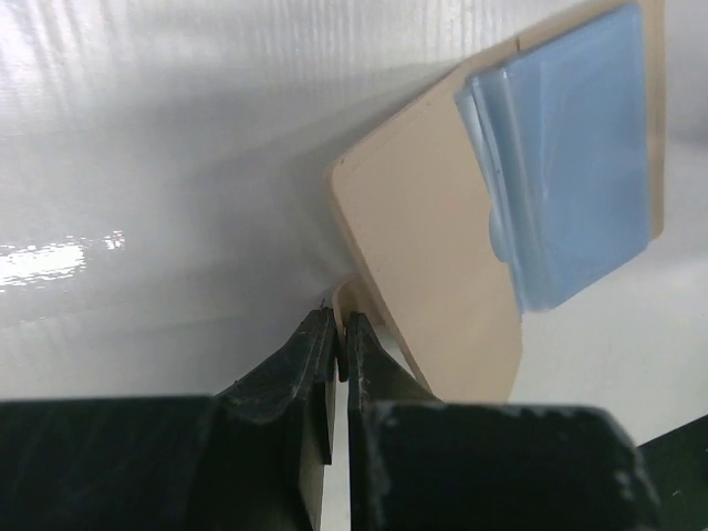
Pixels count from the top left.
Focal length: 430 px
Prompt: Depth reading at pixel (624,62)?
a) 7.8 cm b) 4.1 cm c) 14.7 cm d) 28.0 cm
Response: c) 14.7 cm

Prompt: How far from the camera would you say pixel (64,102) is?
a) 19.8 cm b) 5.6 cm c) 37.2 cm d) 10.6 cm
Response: d) 10.6 cm

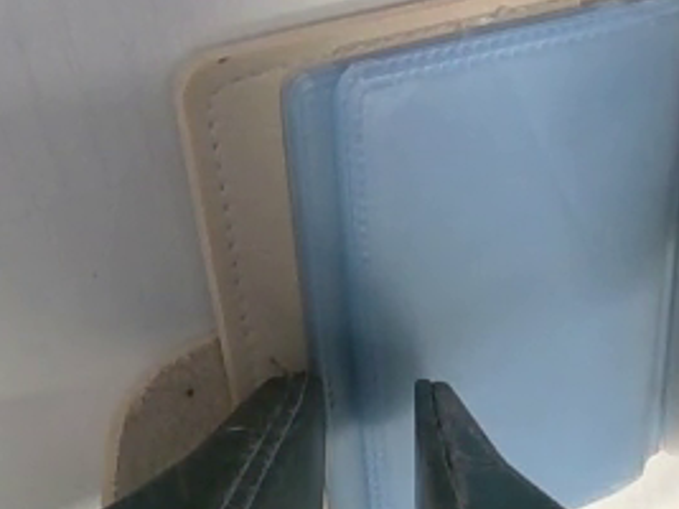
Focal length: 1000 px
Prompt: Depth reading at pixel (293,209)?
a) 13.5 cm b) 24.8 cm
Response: a) 13.5 cm

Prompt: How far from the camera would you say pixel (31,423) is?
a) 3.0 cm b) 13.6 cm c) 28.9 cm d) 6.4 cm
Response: b) 13.6 cm

